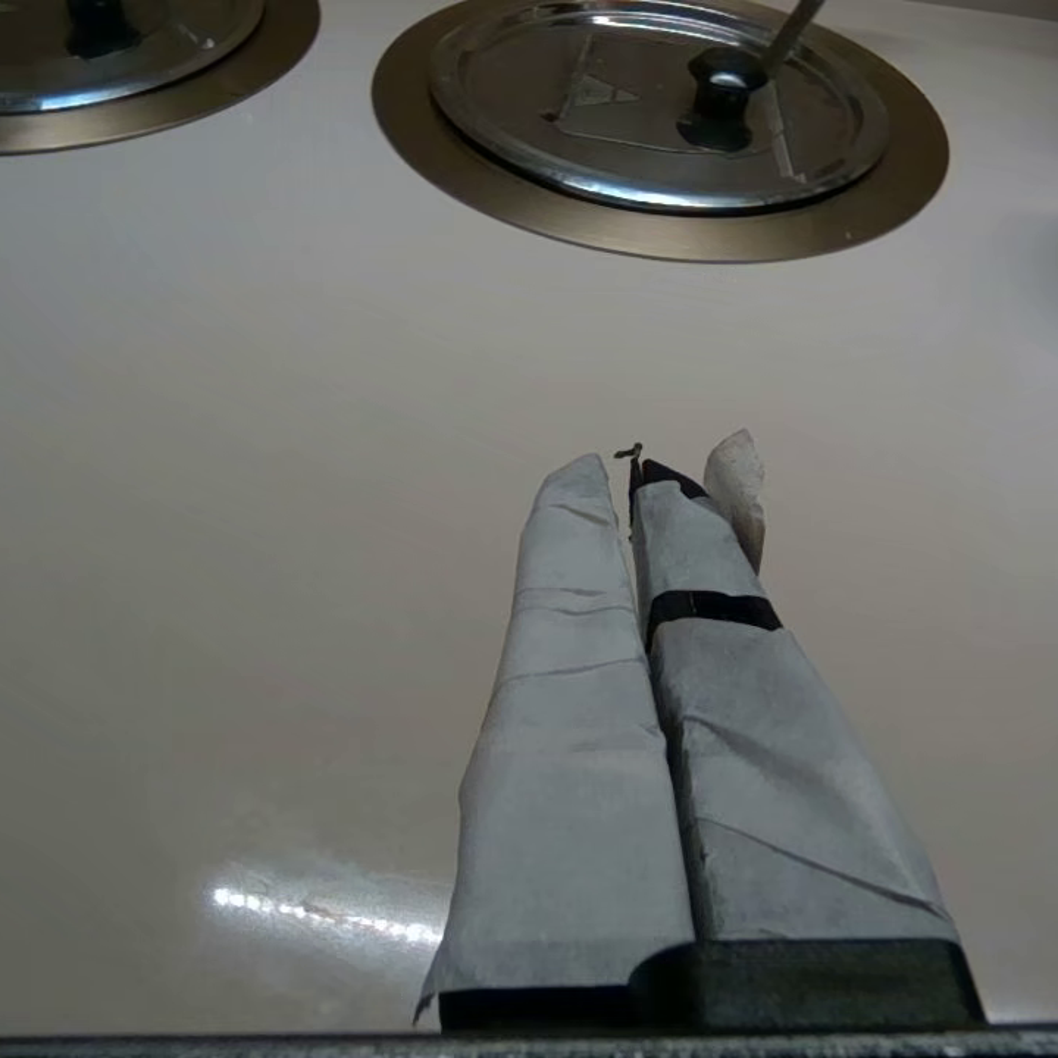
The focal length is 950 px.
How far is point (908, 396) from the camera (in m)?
0.346
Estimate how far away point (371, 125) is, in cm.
43.6
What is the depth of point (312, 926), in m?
0.215
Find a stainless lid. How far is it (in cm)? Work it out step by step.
Position in the image: (570, 78)
Edges: (438, 106), (882, 106)
Size in the image = 882 - 438 = 444 px
Actual size ≈ 21.6 cm
Distance from the camera = focal length × actual size / size in the image = 950 × 21.6 / 444 = 46.2 cm
